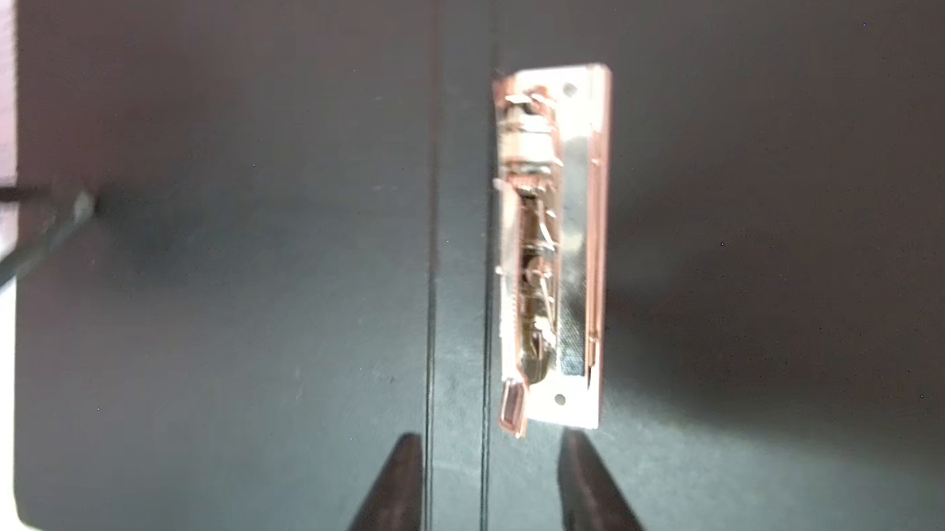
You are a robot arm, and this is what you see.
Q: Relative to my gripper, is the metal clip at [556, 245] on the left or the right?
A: The metal clip at [556, 245]? right.
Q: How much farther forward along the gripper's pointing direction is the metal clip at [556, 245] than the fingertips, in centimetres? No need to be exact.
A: It's 6 centimetres.
